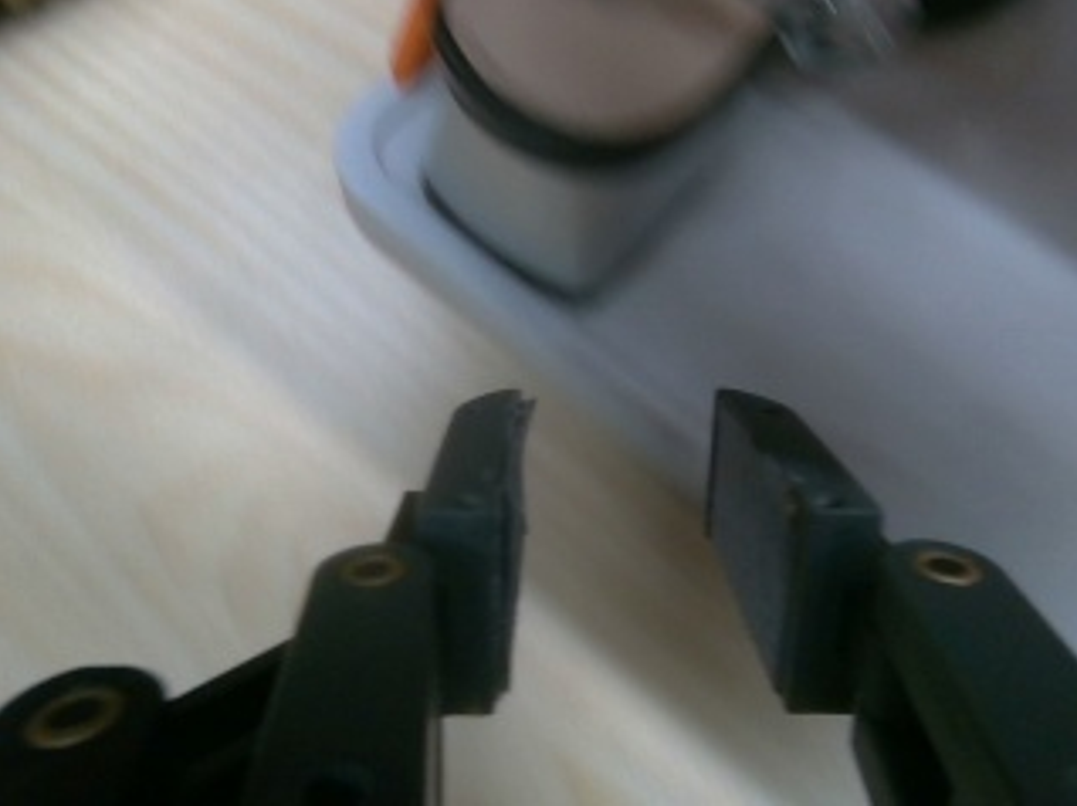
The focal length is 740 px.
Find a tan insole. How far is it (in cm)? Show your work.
Pixel: (614, 66)
Opposite edges: (475, 67), (743, 67)
Size in the image = 743 − 475 = 268 px
Actual size ≈ 4.8 cm
Depth = focal length × actual size ÷ size in the image = 740 × 4.8 ÷ 268 = 13.3 cm
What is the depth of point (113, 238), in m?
0.171
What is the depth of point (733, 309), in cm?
16.7
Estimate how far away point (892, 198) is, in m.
0.184
